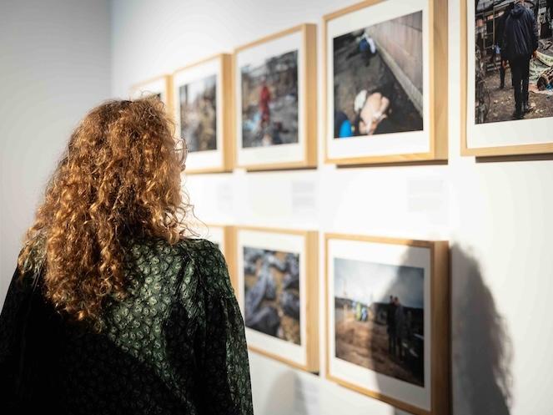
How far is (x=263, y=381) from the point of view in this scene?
140 inches

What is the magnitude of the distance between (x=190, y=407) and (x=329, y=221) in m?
1.24

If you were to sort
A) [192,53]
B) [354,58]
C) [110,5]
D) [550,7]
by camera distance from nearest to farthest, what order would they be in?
[550,7] → [354,58] → [192,53] → [110,5]

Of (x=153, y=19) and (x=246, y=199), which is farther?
(x=153, y=19)

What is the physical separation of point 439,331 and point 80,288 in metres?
1.25

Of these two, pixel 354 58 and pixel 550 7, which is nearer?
pixel 550 7

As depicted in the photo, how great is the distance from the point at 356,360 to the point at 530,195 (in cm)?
109

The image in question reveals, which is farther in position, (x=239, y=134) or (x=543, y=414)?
(x=239, y=134)

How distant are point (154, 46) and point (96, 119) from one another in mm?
2905

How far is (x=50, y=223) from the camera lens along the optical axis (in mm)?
2131

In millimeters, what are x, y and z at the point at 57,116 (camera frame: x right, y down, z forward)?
(-1894, -788, 5559)

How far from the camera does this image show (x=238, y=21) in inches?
147

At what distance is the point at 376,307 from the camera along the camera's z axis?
2604 mm

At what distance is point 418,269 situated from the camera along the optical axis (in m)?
2.40

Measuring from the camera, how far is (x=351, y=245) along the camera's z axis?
2740 millimetres

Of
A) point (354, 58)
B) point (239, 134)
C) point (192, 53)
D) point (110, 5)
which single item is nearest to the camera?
point (354, 58)

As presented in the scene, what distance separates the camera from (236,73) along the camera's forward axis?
11.9 feet

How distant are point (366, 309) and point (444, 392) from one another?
0.48 m

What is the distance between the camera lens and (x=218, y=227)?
383 cm

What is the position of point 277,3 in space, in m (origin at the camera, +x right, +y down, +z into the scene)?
(0.00, -1.06, 3.35)

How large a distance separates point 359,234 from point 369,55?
0.74 metres

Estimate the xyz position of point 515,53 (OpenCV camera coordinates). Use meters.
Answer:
(0.75, -0.48, 2.03)

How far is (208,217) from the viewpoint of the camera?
4086 mm
